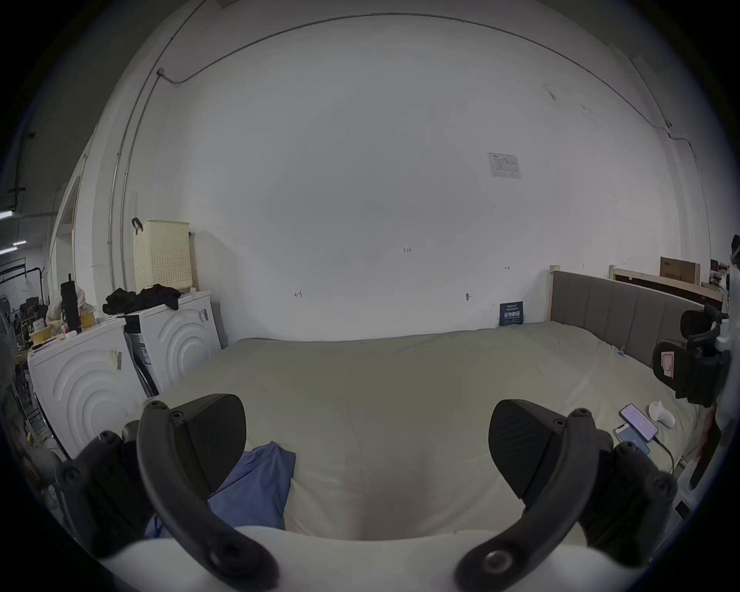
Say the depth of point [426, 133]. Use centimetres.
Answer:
101.7 centimetres
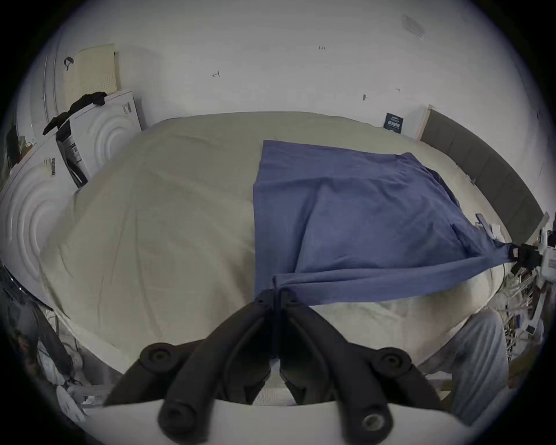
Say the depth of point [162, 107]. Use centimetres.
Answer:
78.4 centimetres
